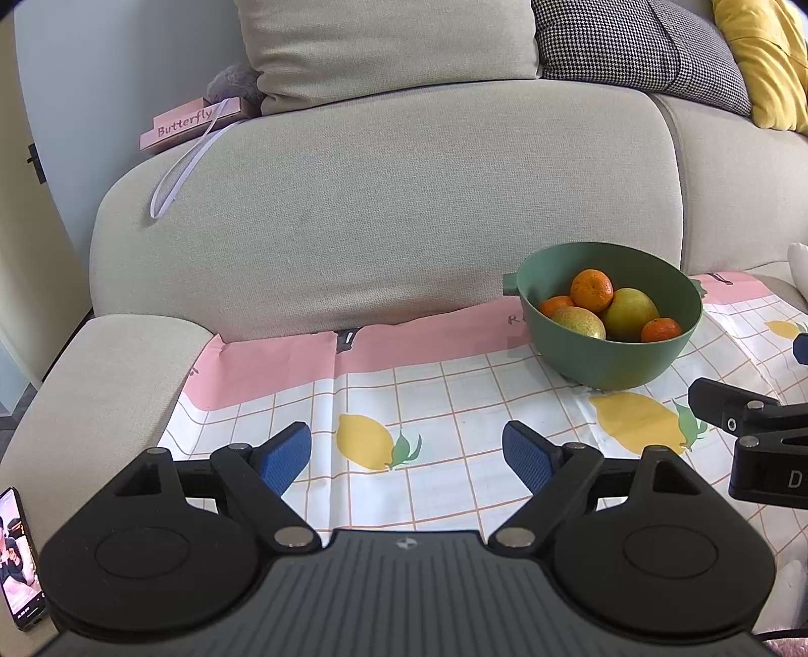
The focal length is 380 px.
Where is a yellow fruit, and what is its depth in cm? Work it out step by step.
Position in the image: (363, 441)
Edge pixels: (336, 439), (393, 445)
Span in pixels = √((393 - 336)² + (445 - 439)²) = 57 px
Real span ≈ 5.2 cm
Distance = focal length · real span / span in pixels = 380 · 5.2 / 57 = 34.7 cm
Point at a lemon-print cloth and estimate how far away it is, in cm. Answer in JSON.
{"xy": [408, 411], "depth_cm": 35.2}
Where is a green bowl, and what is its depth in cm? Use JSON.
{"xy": [596, 363], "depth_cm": 29.1}
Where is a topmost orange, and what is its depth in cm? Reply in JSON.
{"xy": [590, 290], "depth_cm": 35.7}
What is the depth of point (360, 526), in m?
0.263
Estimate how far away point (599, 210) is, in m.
0.458
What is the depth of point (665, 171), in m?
0.442
